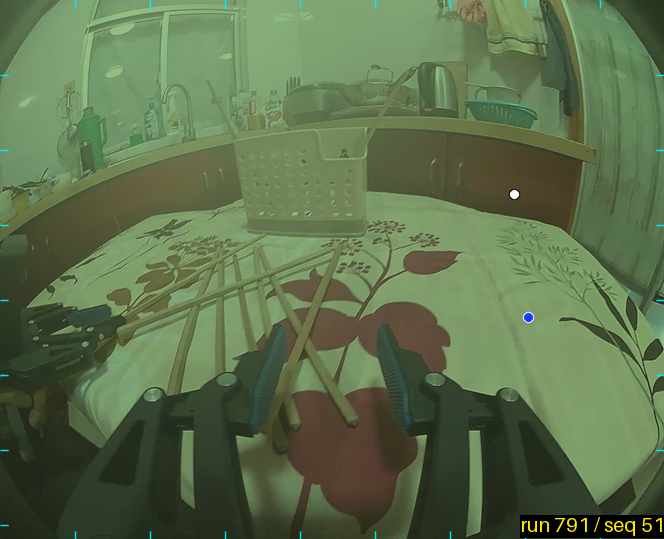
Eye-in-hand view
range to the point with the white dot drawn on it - 51.9 cm
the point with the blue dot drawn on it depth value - 17.9 cm
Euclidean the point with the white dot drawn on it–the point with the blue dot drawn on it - 50.6 cm
